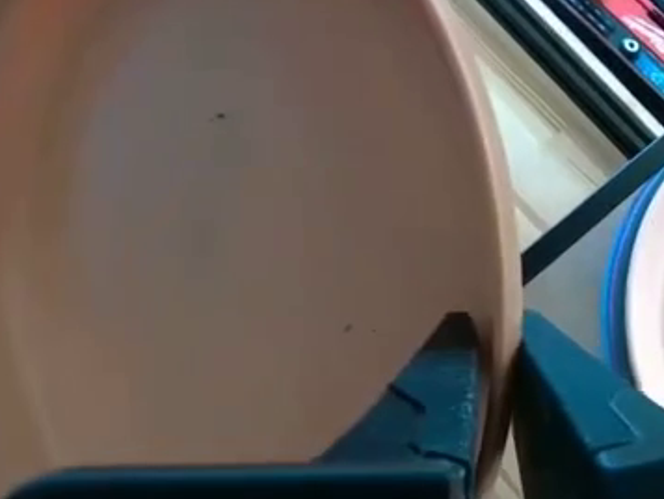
Input: What is the range offset of the surface at (34, 289) behind the surface at (488, 445) in centimeters?
Output: 11.0 cm
Input: Between the surface at (75, 244) and the surface at (583, 125), what's closest to the camera?
Output: The surface at (75, 244)
Input: What distance separates the surface at (625, 313) from the camera in centimeters?
Output: 21.2 cm
Input: How far is the surface at (222, 159) from where the picture was taken in centimeters?
Output: 15.5 cm
Input: In this picture, how far from the camera is the surface at (151, 291) in centimeters?
Output: 17.3 cm
